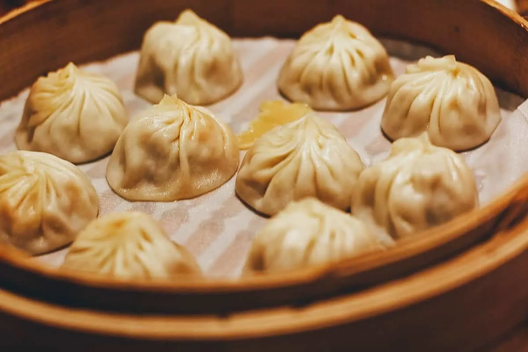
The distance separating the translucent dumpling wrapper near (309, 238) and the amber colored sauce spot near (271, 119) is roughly 11.6 cm.
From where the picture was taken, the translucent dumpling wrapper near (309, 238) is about 31.9 cm away.
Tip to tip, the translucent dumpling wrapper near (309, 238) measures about 4.8 cm.
